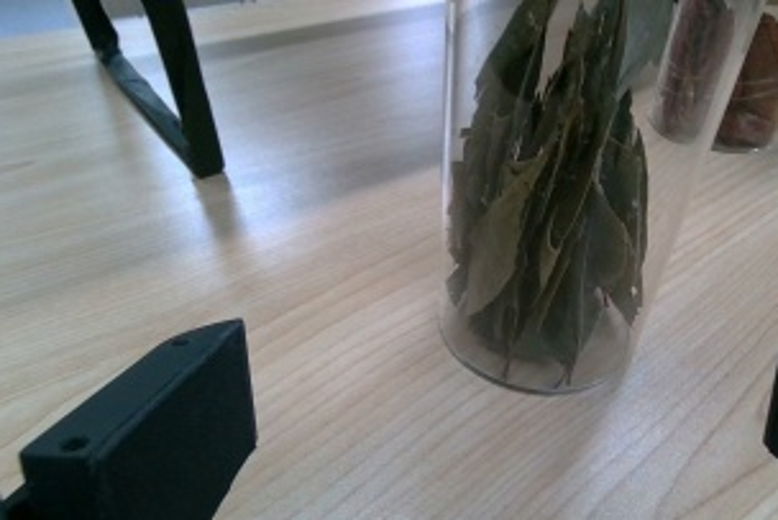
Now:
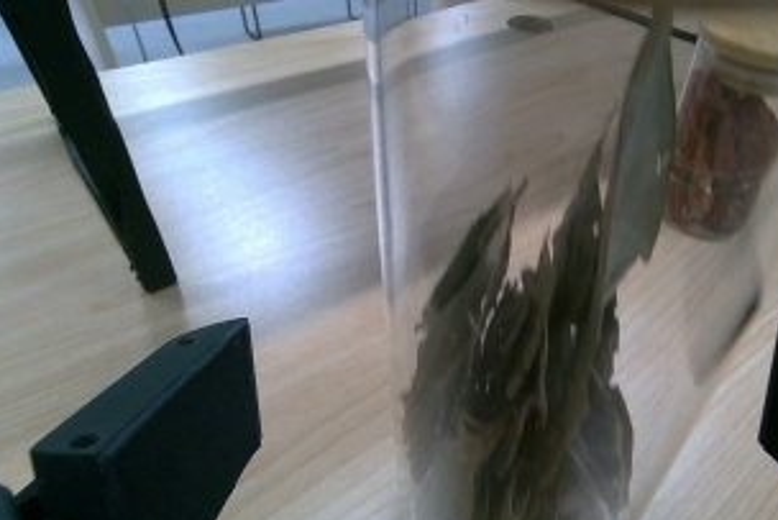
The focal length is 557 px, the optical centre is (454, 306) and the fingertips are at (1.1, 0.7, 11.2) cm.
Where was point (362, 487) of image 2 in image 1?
[404, 310]
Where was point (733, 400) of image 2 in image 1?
[728, 258]
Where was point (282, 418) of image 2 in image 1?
[328, 265]
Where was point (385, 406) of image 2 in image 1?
[420, 256]
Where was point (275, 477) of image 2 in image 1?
[325, 304]
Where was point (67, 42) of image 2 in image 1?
out of view
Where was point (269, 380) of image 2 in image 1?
[314, 238]
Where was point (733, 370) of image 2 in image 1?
[728, 237]
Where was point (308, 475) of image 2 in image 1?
[355, 302]
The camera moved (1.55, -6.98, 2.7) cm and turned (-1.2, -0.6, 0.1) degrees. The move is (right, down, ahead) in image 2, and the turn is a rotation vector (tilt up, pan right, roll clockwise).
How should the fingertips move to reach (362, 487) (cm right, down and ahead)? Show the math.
In image 1: (404, 310)
Lens distortion: small
Corrected for the turn = (404, 310) rotated by (1.2, 0.6, -0.1) degrees = (410, 298)
Disparity in y = 298 − 487 = -189 px
Pixels from centre = 298 − 306 = -8 px
Depth = (focal length × move down − pixels from centre × move ahead) / disparity = (557 × (-6.98) − (-8) × 2.7) / (-189) = (-3887.86 − (-21.6)) / (-189) = -3866.26 / (-189) = 20.5 cm
Right of the camera = (x − centre x) × depth / focal length = (362 − 454) × 20.5 / 557 = -3.4 cm
Down from the camera = (y − centre y) × depth / focal length = (487 − 306) × 20.5 / 557 = 6.7 cm
From the fingertips = (right, down, depth) − fingertips = (-3.4, 6.7, 20.5) − (1.1, 0.7, 11.2) = (-4.5, 6.0, 9.3) cm
Is that point where the fingertips would close? no
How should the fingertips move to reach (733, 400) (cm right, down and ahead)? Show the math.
In image 1: (728, 258)
Lens distortion: small
Corrected for the turn = (728, 258) rotated by (1.2, 0.6, -0.1) degrees = (736, 245)
Disparity in y = 245 − 400 = -155 px
Pixels from centre = 245 − 306 = -61 px
Depth = (focal length × move down − pixels from centre × move ahead) / disparity = (557 × (-6.98) − (-61) × 2.7) / (-155) = (-3887.86 − (-164.7)) / (-155) = -3723.16 / (-155) = 24.0 cm
Right of the camera = (x − centre x) × depth / focal length = (733 − 454) × 24.0 / 557 = 12.0 cm
Down from the camera = (y − centre y) × depth / focal length = (400 − 306) × 24.0 / 557 = 4.1 cm
From the fingertips = (right, down, depth) − fingertips = (12.0, 4.1, 24.0) − (1.1, 0.7, 11.2) = (10.9, 3.4, 12.8) cm
Is that point where the fingertips would close? no
